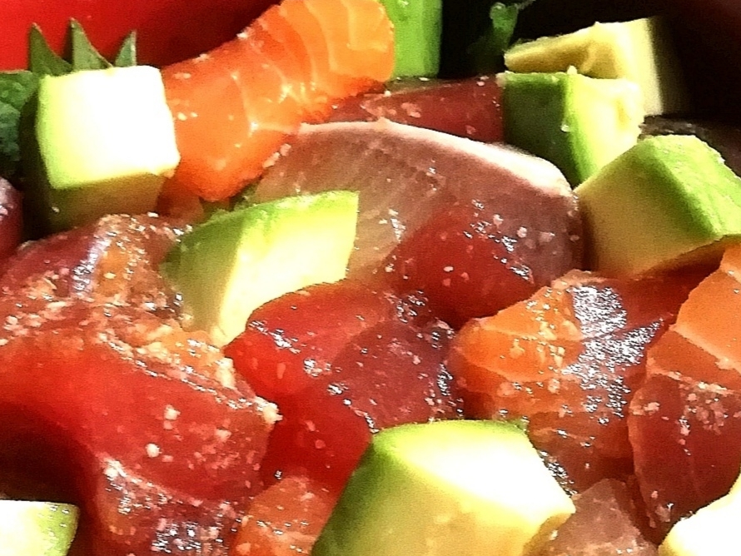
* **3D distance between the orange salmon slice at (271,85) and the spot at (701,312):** 2.5 inches
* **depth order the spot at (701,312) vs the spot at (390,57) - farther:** the spot at (390,57)
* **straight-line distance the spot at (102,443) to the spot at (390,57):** 2.7 inches
